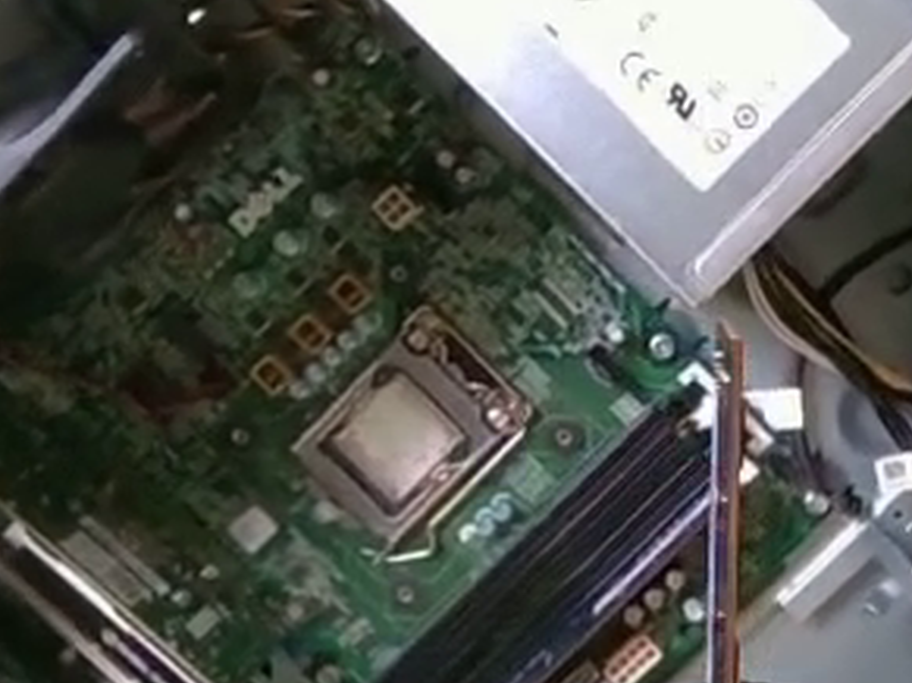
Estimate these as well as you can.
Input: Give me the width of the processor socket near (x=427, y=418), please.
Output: 67 millimetres
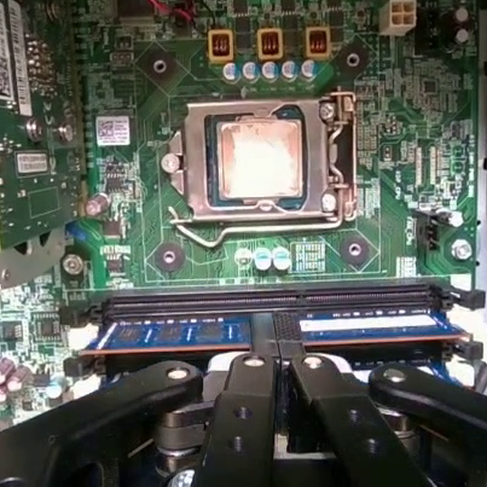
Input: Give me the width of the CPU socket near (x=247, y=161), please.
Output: 51 millimetres
